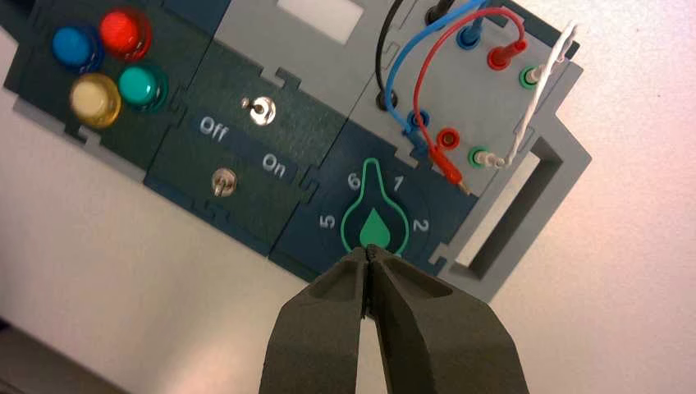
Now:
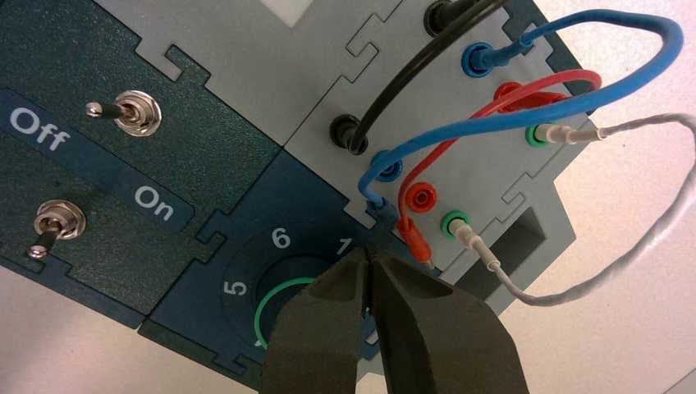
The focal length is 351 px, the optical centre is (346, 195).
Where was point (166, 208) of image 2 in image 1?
[281, 167]
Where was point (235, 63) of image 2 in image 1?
[314, 71]
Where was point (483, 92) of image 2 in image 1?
[478, 58]
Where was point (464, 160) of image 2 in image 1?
[475, 108]
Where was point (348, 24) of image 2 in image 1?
[377, 35]
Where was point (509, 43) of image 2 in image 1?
[489, 22]
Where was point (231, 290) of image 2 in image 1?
[325, 223]
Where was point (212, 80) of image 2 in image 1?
[302, 84]
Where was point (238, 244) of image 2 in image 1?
[326, 187]
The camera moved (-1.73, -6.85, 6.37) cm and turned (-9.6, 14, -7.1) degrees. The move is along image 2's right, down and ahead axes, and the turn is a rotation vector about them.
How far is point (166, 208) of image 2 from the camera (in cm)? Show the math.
In image 1: (281, 167)
Lens distortion: small
Without the rotation = (281, 167) rotated by (9.6, -14, 7.1) degrees = (191, 87)
Parallax in y = 87 − 208 = -121 px
Pixels from centre = 87 − 195 = -108 px
Depth = (focal length × move down − pixels from centre × move ahead) / parallax = (351 × (-6.85) − (-108) × 6.37) / (-121) = (-2404.35 − (-687.96)) / (-121) = -1716.39 / (-121) = 14.2 cm
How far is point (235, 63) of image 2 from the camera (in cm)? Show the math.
In image 1: (314, 71)
Lens distortion: small
Without the rotation = (314, 71) rotated by (9.6, -14, 7.1) degrees = (239, -18)
Parallax in y = -18 − 63 = -81 px
Pixels from centre = -18 − 195 = -213 px
Depth = (focal length × move down − pixels from centre × move ahead) / parallax = (351 × (-6.85) − (-213) × 6.37) / (-81) = (-2404.35 − (-1356.81)) / (-81) = -1047.54 / (-81) = 12.9 cm
